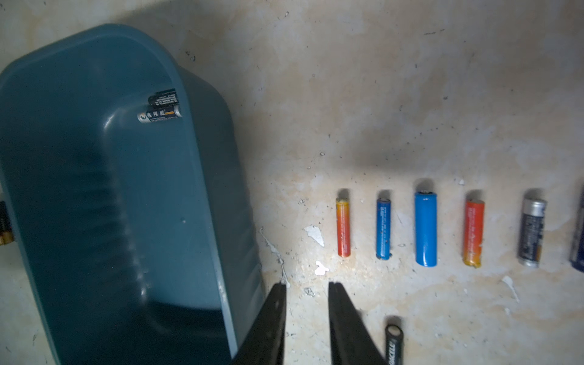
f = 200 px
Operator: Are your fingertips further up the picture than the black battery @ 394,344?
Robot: yes
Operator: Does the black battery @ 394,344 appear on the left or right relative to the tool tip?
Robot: right
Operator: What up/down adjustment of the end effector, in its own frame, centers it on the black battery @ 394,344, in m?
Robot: down by 0.088 m
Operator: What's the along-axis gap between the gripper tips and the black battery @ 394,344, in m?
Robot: 0.026 m
